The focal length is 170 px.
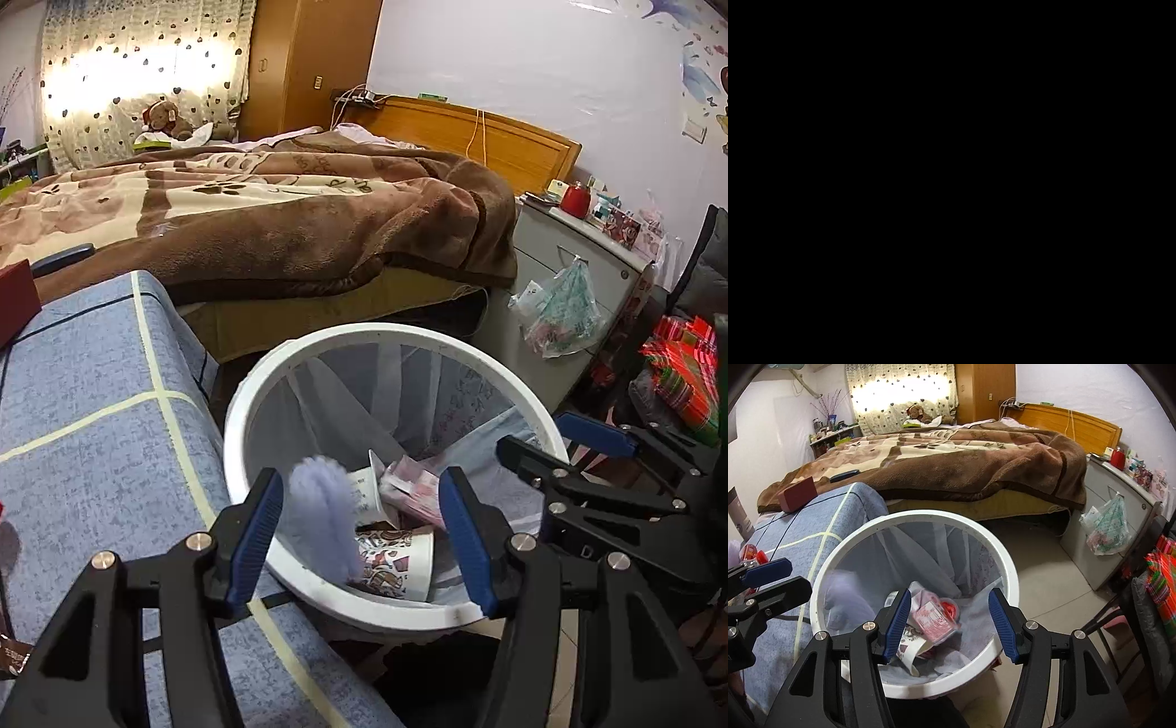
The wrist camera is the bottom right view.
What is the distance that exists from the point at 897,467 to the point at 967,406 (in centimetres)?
183.2

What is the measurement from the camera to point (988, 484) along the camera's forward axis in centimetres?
57.2

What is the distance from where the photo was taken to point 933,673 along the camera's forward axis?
0.208 meters

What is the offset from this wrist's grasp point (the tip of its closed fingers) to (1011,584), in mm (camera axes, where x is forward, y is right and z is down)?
(29, 61, -3)

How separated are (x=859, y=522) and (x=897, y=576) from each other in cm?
15.5

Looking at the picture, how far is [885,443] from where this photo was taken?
3.015ft

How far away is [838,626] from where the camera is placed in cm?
16.2

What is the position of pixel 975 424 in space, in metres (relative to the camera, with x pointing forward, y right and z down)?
(1.454, 0.286, -1.323)

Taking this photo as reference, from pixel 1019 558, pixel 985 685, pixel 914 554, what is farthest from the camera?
pixel 1019 558

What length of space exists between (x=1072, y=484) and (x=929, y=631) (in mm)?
816

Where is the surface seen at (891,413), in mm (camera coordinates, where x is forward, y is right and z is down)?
(1820, -819, -1976)

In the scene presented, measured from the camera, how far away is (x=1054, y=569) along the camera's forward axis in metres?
0.767

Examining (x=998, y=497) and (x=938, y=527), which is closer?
(x=938, y=527)

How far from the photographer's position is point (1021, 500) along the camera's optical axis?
647 mm

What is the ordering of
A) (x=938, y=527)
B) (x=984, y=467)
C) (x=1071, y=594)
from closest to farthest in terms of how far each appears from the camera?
(x=938, y=527), (x=984, y=467), (x=1071, y=594)

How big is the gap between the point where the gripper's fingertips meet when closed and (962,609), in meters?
0.157

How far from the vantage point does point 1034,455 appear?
55.2 centimetres

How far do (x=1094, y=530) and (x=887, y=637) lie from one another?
81.5 centimetres

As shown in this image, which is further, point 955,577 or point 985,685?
point 985,685

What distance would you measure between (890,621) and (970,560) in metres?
0.187

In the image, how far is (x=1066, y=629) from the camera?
54.3 cm

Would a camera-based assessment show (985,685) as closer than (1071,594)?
Yes

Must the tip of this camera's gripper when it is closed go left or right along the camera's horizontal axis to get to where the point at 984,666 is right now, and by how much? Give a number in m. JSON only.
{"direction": "right", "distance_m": 0.027}

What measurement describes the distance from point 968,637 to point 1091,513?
741 mm

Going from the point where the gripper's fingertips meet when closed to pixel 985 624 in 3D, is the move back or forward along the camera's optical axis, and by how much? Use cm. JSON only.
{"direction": "forward", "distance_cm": 5.9}

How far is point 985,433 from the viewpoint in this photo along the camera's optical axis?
82.8 centimetres

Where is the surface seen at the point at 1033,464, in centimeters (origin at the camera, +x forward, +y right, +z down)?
(56.1, 34.0, -33.9)
